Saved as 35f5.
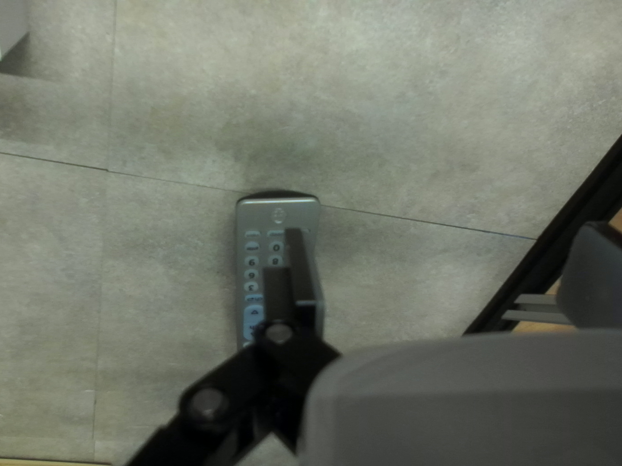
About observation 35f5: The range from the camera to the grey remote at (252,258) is 0.286 meters.
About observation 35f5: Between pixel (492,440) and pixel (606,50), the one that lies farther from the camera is pixel (606,50).
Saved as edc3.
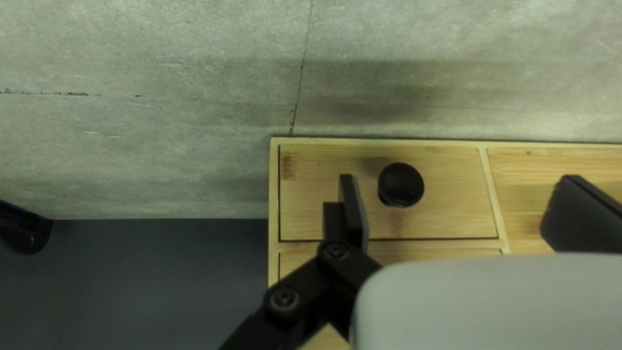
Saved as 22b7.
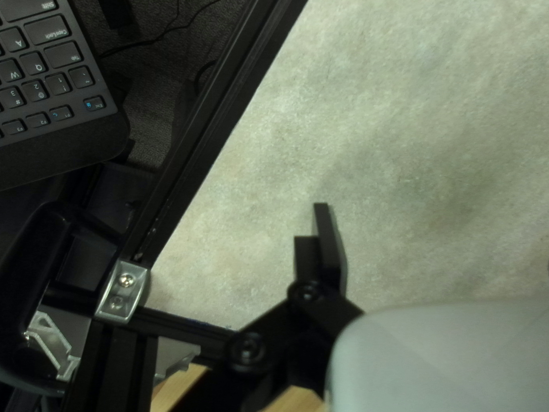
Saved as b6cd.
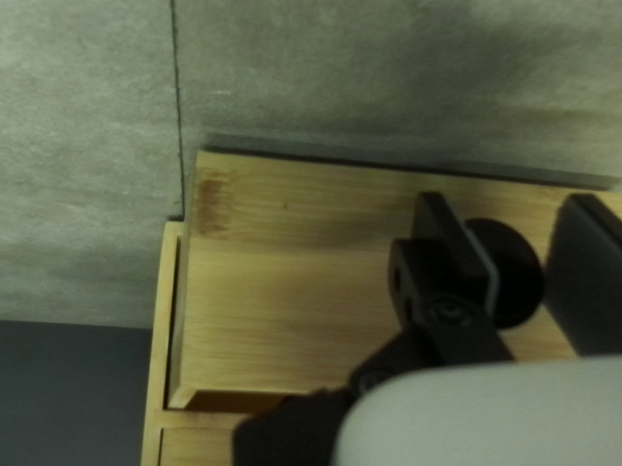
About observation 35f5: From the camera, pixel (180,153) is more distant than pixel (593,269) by 0.112 meters.
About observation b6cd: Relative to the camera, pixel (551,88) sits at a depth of 0.172 meters.
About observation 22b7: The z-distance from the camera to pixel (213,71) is 0.195 meters.
